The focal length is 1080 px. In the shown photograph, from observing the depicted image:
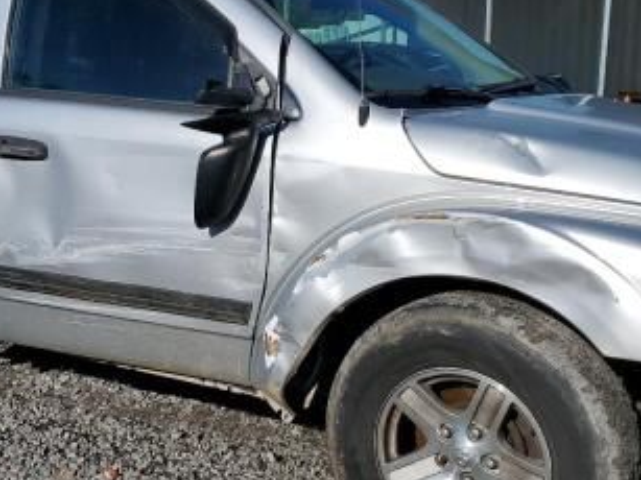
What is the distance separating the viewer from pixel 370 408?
10.5 feet

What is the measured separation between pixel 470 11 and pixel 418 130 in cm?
1835

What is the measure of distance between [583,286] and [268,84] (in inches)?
45.1

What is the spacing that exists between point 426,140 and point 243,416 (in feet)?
6.00

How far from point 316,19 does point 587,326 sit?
147 cm

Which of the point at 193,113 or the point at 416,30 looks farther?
the point at 416,30

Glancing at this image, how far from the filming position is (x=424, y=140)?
3166 mm

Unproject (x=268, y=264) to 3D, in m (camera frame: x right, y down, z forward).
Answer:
(-0.16, 0.08, 3.37)

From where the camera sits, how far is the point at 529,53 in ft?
69.6

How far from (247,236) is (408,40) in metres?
1.07

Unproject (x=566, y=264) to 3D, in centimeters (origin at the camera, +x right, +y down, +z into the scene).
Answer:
(65, 6, 289)

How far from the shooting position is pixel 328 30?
3666mm

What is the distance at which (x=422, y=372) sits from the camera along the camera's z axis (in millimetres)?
3096

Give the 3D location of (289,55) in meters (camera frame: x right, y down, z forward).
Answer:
(-0.10, -0.57, 3.37)

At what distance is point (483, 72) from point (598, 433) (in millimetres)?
1655

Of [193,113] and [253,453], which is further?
[253,453]

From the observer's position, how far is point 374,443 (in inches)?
126

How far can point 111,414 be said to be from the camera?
453cm

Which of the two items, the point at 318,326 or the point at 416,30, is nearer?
the point at 318,326

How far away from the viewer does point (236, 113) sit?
3.30 metres

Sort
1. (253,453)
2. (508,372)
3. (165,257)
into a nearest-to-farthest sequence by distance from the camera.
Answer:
(508,372), (165,257), (253,453)

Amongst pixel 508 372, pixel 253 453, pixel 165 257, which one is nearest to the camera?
pixel 508 372

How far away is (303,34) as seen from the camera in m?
3.49
